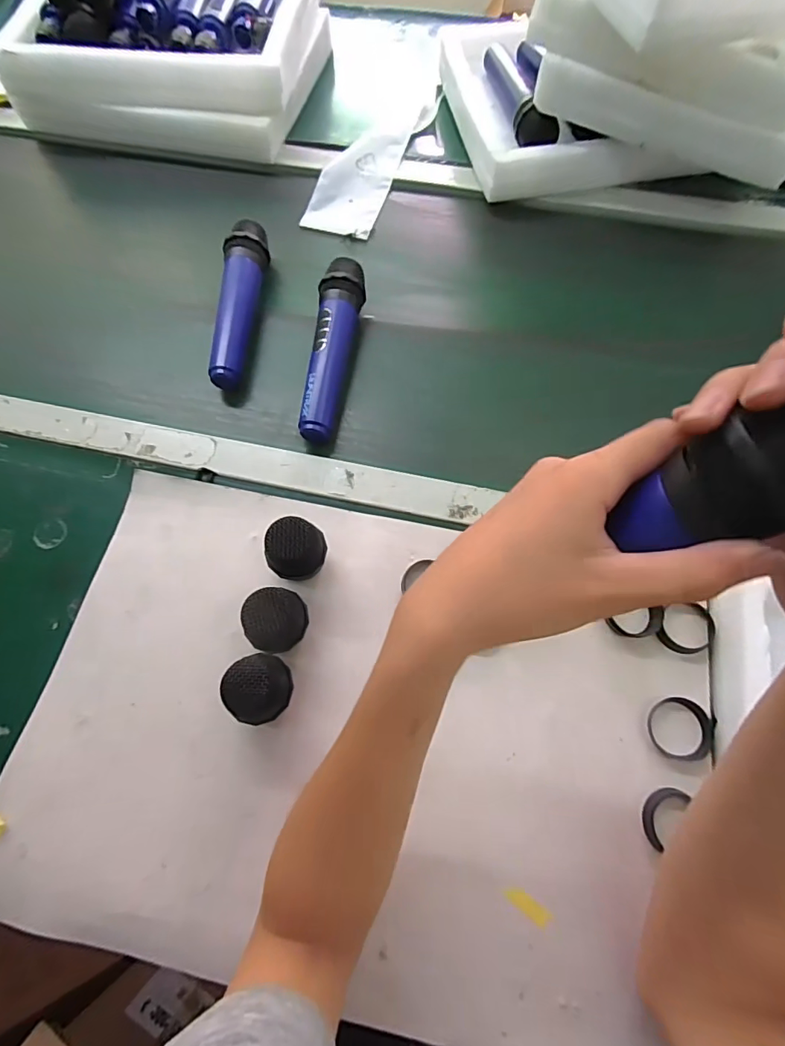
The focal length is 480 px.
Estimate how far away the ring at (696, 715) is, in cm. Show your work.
Edges: (646, 729), (714, 729)
Physical size parallel to the image plane: about 5.1 cm
Apparent size = 714 - 646 = 68 px
Depth = focal length * physical size / apparent size = 480 * 5.1 / 68 = 36.0 cm
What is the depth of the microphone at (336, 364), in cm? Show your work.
Edges: (347, 257), (317, 448)
Physical size parallel to the image plane: about 19.4 cm
Apparent size = sqrt((347 - 317)^2 + (448 - 257)^2) = 193 px
Depth = focal length * physical size / apparent size = 480 * 19.4 / 193 = 48.2 cm
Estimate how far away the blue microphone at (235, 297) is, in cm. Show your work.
Edges: (250, 220), (229, 395)
Physical size parallel to the image plane: about 18.9 cm
Apparent size = sqrt((250 - 229)^2 + (395 - 220)^2) = 176 px
Depth = focal length * physical size / apparent size = 480 * 18.9 / 176 = 51.5 cm
